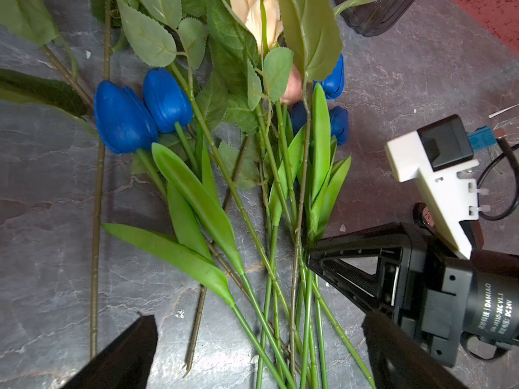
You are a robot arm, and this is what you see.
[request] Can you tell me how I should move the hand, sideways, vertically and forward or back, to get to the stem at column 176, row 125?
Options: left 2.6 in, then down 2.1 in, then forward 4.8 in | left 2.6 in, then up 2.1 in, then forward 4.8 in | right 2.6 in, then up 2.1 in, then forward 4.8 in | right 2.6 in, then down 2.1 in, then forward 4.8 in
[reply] left 2.6 in, then up 2.1 in, then forward 4.8 in
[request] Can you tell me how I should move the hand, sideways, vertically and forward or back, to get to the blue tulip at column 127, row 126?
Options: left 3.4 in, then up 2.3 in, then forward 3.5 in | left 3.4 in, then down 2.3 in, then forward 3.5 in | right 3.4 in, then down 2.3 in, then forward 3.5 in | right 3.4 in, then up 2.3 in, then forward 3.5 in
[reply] left 3.4 in, then up 2.3 in, then forward 3.5 in
